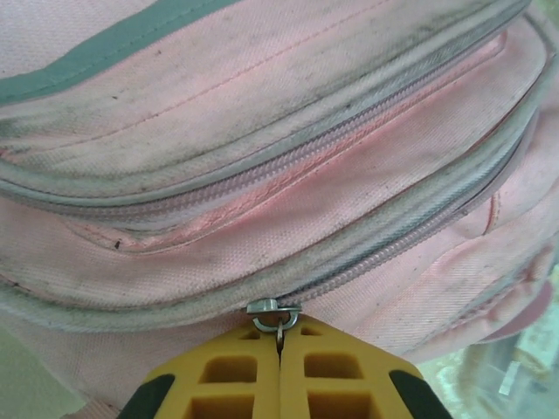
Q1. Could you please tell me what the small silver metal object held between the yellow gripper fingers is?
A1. A zipper pull

Q2. Is the point at [363, 243] at less than 5 centimetres from the camera? True or false?
A2. False.

Q3. Is the point at [43, 373] less than 10 centimetres away from where the picture was taken? True or false?
A3. False.

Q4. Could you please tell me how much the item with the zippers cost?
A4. I'm sorry, but the photo doesn't show what it cost.

Q5. Depth of the bag located at [262, 175] from the viewer? Give it in cm. A rough figure will do. Number only.
A5. 9

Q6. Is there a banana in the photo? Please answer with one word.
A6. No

